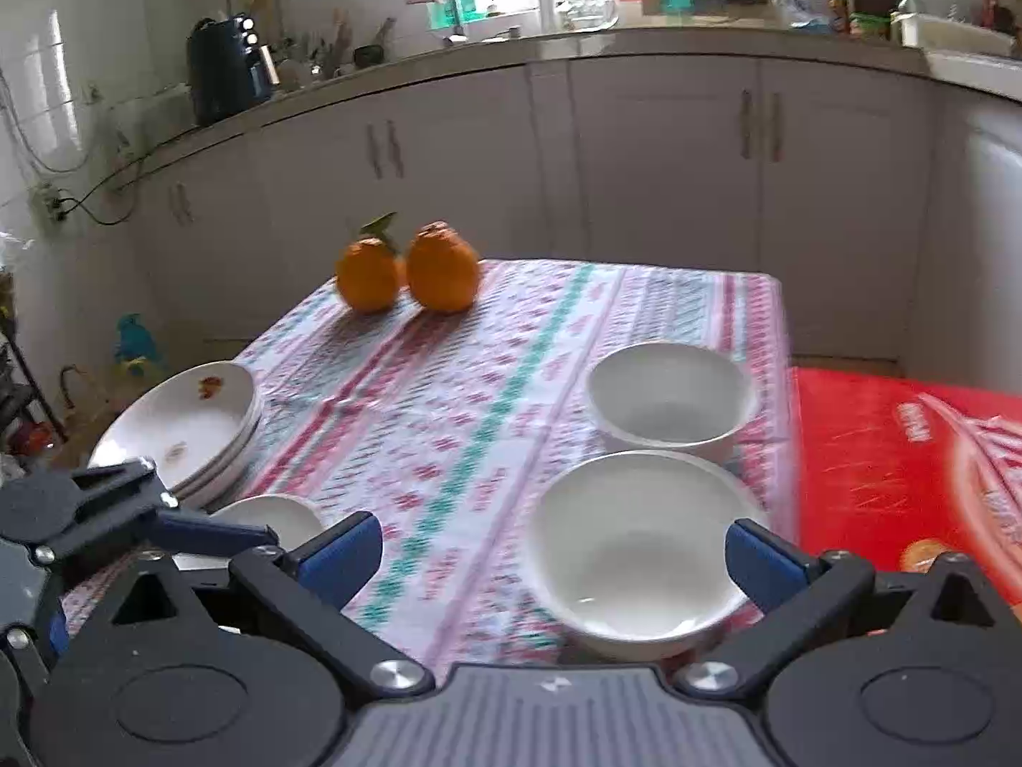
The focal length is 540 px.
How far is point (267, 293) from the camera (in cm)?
145.7
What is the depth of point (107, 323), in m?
1.35
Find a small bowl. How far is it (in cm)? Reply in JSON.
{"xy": [651, 394], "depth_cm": 35.7}
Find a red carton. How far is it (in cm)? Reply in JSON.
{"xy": [910, 473], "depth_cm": 30.6}
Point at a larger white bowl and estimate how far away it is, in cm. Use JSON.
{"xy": [623, 544], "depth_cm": 27.6}
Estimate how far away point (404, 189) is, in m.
1.16
